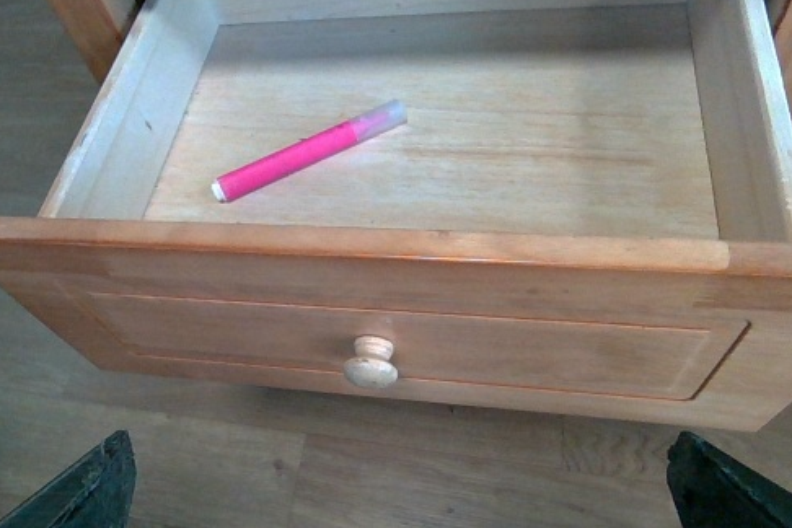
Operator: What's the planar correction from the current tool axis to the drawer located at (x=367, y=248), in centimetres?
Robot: Right by 0.3 centimetres / down by 3.2 centimetres
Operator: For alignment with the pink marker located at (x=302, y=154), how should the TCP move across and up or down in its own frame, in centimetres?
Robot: Left by 3.0 centimetres / down by 5.3 centimetres
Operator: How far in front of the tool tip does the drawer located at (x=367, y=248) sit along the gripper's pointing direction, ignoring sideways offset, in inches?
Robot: 5.5 inches
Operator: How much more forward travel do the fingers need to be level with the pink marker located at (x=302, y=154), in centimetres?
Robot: 32.4 centimetres
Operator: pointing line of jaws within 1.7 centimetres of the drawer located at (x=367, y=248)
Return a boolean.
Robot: False
